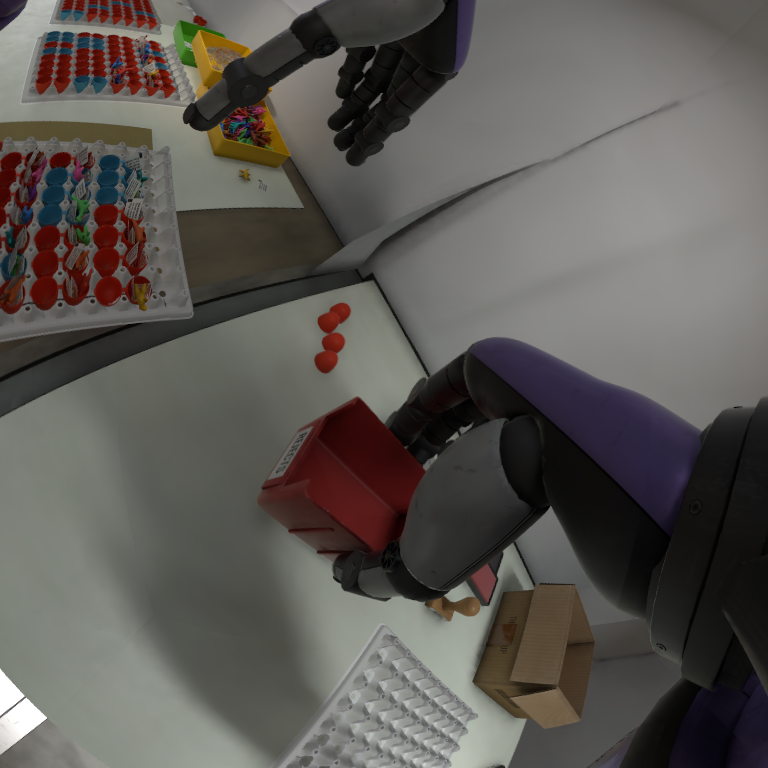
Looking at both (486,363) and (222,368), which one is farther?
(222,368)

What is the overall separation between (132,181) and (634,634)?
1555 millimetres

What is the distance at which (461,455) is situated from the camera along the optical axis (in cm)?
13.1

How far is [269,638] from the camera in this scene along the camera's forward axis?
0.260 meters

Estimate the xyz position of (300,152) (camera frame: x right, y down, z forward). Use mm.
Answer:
(-178, -493, 595)

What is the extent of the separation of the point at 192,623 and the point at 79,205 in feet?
1.409

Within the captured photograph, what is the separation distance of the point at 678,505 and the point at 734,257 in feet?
1.886

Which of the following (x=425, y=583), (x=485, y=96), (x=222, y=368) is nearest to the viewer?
(x=425, y=583)

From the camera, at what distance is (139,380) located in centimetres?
26.3

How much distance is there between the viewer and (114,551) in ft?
0.636

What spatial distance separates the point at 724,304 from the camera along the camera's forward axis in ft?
1.101

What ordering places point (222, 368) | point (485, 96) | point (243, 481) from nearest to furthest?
point (243, 481), point (222, 368), point (485, 96)

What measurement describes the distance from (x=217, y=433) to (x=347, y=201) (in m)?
0.504

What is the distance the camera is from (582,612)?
53.0 cm

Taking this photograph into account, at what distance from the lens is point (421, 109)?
0.457 m

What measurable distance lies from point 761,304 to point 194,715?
2.951ft

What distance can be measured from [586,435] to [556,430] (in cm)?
1.4

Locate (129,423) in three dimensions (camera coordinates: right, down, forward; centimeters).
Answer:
(-22.8, 3.5, 24.4)

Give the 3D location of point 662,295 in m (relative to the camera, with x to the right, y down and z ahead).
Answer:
(0.433, -0.138, 0.393)

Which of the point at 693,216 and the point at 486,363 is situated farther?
the point at 693,216

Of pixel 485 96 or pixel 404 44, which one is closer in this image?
pixel 404 44

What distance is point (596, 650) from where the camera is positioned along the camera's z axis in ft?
2.474

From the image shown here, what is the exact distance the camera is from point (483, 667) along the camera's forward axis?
452mm
